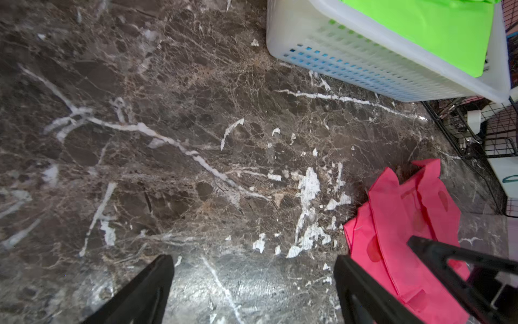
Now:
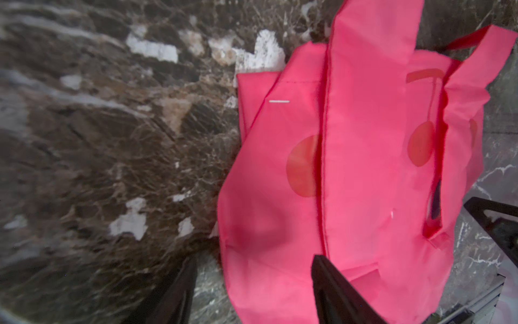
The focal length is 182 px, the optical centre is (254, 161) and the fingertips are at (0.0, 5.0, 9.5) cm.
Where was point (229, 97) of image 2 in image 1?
[296, 192]
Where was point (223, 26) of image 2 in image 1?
[295, 167]
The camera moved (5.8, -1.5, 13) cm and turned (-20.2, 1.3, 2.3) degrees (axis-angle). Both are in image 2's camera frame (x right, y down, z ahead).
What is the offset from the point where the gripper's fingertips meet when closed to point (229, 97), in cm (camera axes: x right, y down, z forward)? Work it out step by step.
Same point in image 1: (296, 192)
Lens distortion: small
With the camera's turn undone = (296, 192) rotated by (20.2, -1.3, -2.3) degrees = (292, 126)
Shift in x = 292 - 229 = 63 px
Pixels from centre = 292 - 254 = 38 px
Depth = (focal length × move right - pixels from centre × move ahead) / shift = (182 × 5.8 - 38 × 13) / 63 = (1055.6 - 494) / 63 = 561.6 / 63 = 8.9 cm
Right of the camera ≈ -1.2 cm
Down from the camera ≈ -2.9 cm
Offset = (right, down, depth) - fingertips = (-1.2, -2.9, 8.9) - (0.0, 5.0, 9.5) = (-1.2, -7.9, -0.6) cm
Between the fingers? no
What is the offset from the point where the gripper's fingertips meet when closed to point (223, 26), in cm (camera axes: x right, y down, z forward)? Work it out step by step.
Same point in image 1: (295, 167)
Lens distortion: small, but non-square pixels can throw off triangulation
Estimated depth ≈ 8.2 cm
Right of the camera ≈ -1.4 cm
Down from the camera ≈ -5.7 cm
Offset = (right, down, depth) - fingertips = (-1.4, -5.7, 8.2) - (0.0, 5.0, 9.5) = (-1.4, -10.7, -1.3) cm
Between the fingers? no
